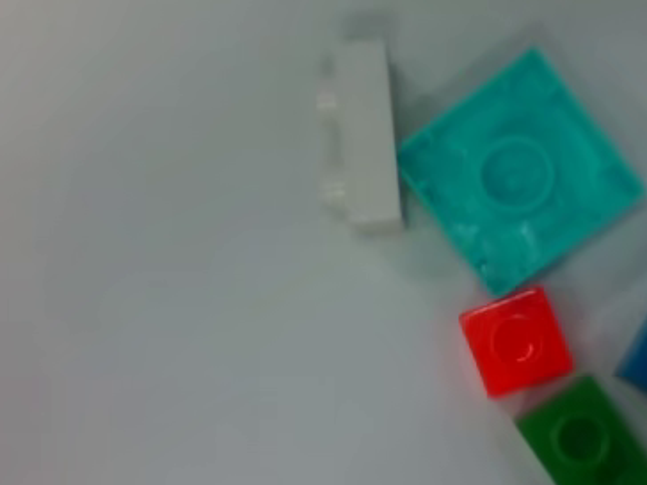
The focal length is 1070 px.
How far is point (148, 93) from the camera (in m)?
0.201
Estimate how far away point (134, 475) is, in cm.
19.4
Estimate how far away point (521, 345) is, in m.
0.184
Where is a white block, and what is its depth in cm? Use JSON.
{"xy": [356, 100], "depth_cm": 18.6}
